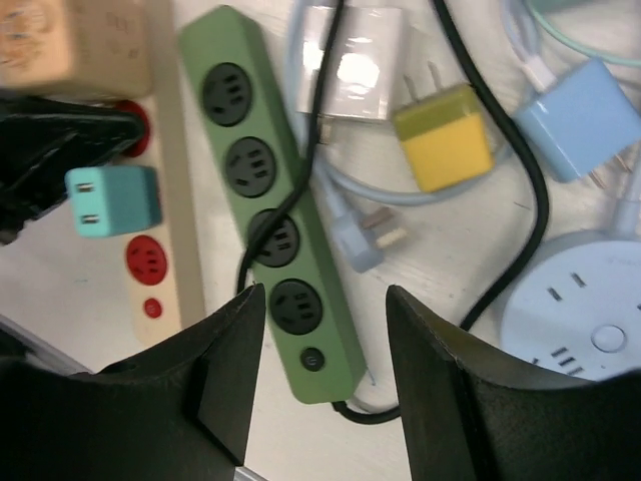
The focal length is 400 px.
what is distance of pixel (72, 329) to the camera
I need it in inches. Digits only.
14
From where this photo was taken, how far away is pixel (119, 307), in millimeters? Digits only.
335
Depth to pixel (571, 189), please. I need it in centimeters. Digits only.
21
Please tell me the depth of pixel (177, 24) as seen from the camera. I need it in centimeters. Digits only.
26
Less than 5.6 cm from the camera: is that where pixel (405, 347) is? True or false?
False
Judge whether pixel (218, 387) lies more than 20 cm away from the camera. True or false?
False
